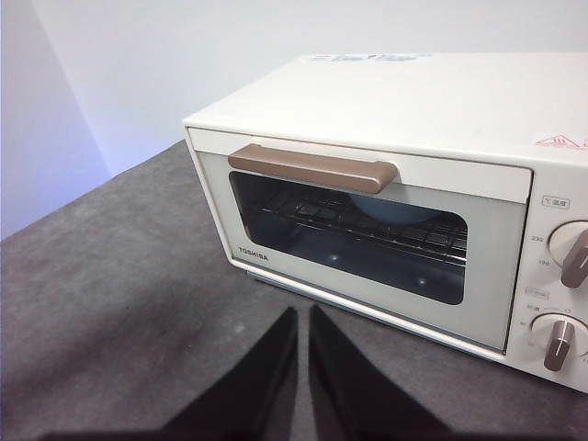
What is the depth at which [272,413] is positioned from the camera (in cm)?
7.8

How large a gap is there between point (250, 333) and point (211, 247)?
0.561 ft

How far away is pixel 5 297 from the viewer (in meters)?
0.542

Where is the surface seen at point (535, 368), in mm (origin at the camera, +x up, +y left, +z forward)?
(-110, -171, 305)

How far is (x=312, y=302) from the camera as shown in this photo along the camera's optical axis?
1.457ft

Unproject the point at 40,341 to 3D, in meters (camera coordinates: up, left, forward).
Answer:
(-0.136, 0.290, 0.463)

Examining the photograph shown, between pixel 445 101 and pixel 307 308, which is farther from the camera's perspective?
pixel 307 308

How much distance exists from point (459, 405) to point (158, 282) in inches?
14.28

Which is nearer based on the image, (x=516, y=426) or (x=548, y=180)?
(x=548, y=180)

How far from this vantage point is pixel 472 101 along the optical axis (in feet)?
0.996

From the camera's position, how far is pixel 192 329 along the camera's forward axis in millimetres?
441

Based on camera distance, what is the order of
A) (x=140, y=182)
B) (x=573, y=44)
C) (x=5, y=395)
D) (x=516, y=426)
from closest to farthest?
(x=516, y=426), (x=5, y=395), (x=573, y=44), (x=140, y=182)

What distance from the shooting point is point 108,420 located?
0.366 metres

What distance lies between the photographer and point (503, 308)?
294 millimetres

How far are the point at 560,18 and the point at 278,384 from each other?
0.625m

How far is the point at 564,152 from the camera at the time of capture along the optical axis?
223 mm

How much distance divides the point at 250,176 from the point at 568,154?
0.268 meters

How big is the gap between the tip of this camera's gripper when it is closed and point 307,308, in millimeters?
322

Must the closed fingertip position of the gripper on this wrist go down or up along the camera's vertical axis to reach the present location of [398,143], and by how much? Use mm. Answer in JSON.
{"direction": "up", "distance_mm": 78}

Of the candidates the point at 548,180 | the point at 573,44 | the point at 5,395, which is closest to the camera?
the point at 548,180

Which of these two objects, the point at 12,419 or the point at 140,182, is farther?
the point at 140,182

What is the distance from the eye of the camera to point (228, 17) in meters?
0.740

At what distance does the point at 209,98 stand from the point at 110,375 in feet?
1.950

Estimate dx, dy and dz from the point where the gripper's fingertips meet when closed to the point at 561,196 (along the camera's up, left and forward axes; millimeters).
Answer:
(42, -141, 103)

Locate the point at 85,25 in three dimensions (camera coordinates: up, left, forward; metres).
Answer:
(0.410, 0.454, 0.876)

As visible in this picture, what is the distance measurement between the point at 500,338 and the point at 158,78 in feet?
2.660

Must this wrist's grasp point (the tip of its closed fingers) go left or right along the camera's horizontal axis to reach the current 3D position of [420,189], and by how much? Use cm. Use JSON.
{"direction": "right", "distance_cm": 7.9}
